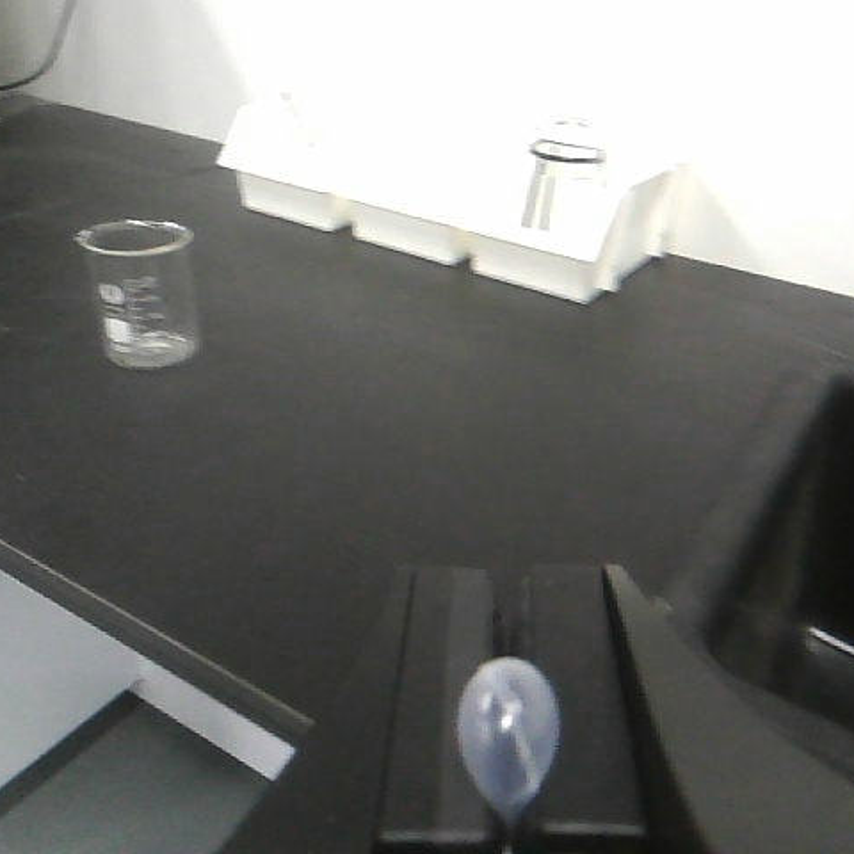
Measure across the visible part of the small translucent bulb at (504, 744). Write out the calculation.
Real size ≈ 1.0 cm
Edge pixels: (459, 744), (557, 744)
Apparent size = 557 − 459 = 98 px
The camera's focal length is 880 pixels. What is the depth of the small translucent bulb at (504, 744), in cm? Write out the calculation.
Depth = focal length × real size ÷ apparent size = 880 × 1.0 ÷ 98 = 9.0 cm
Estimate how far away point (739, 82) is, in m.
0.886
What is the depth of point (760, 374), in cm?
73.1
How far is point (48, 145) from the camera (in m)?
1.189
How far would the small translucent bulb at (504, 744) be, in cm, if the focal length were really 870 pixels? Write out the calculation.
Depth = focal length × real size ÷ apparent size = 870 × 1.0 ÷ 98 = 8.9 cm
